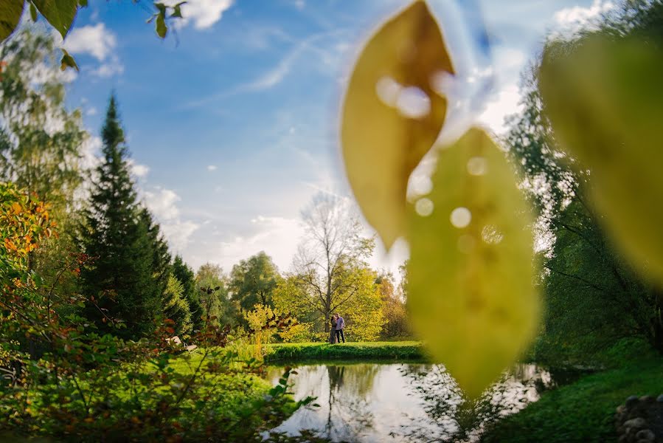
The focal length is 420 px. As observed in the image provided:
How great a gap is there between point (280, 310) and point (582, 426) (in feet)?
26.1

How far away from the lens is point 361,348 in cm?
1078

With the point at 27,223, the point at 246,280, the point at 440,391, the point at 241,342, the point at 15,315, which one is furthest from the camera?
the point at 246,280

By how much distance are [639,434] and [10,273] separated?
5165 millimetres

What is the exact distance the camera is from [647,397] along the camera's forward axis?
4.31 meters

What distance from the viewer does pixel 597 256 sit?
3.38 metres

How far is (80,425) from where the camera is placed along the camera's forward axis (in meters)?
2.31

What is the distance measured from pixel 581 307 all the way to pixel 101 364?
14.4ft

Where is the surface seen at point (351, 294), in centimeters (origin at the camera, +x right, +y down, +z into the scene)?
(45, 164, 959)

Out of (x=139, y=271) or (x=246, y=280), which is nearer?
(x=139, y=271)

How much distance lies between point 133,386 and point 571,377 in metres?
6.95

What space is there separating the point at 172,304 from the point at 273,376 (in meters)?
5.36

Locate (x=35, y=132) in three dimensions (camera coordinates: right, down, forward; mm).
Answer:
(-6889, -2065, 9852)

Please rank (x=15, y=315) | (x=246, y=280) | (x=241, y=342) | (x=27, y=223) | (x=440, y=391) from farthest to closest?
(x=246, y=280) > (x=241, y=342) > (x=440, y=391) > (x=27, y=223) > (x=15, y=315)

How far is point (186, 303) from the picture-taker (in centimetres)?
1366

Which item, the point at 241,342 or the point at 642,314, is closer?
the point at 642,314

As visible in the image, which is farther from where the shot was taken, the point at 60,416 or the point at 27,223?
the point at 27,223

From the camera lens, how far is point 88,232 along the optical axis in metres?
10.6

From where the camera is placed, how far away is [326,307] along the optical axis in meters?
11.5

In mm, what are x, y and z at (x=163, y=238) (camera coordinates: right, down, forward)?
(-5930, 585, 14953)

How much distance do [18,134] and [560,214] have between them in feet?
38.1

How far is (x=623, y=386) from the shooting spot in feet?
18.5

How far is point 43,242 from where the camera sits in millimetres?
10641
